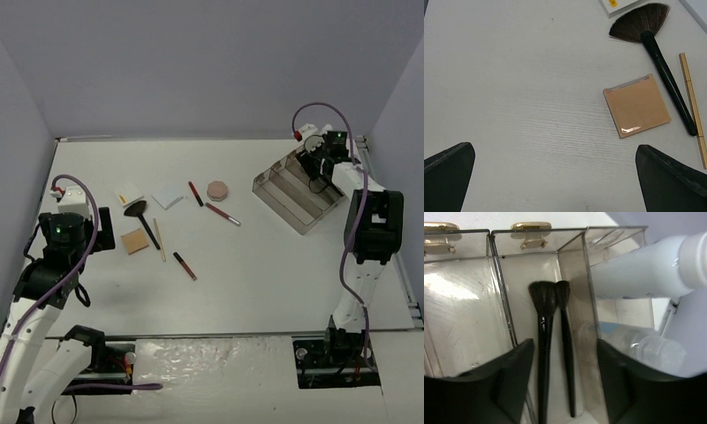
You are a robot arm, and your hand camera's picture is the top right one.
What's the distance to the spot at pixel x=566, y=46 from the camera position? around 38.4 cm
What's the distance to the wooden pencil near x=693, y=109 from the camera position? around 34.6 cm
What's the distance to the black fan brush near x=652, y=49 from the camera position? around 36.3 cm
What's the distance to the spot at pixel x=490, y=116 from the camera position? around 36.9 cm
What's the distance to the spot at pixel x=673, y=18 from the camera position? around 38.3 cm
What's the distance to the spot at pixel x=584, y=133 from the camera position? around 35.4 cm
